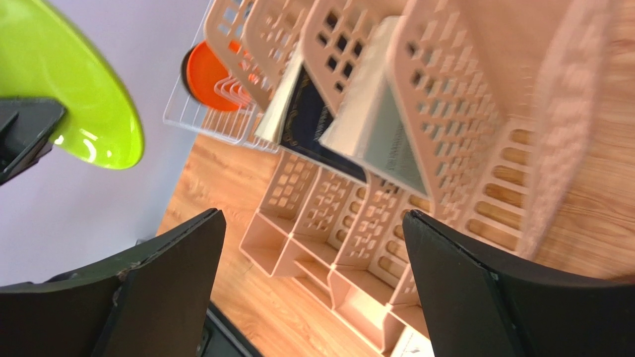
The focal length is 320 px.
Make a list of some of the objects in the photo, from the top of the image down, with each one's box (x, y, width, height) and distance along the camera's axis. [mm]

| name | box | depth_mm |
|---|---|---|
| beige plastic file organizer | [204, 0, 68, 110] | 351 |
| beige plastic file organizer | [388, 0, 220, 258] | 382 |
| beige plastic file organizer | [243, 0, 71, 87] | 306 |
| beige plastic file organizer | [301, 0, 104, 116] | 256 |
| white wire dish rack | [163, 17, 115, 136] | 849 |
| orange plate | [187, 41, 52, 71] | 656 |
| dark blue book | [280, 66, 86, 116] | 331 |
| beige plastic file organizer | [241, 152, 189, 202] | 489 |

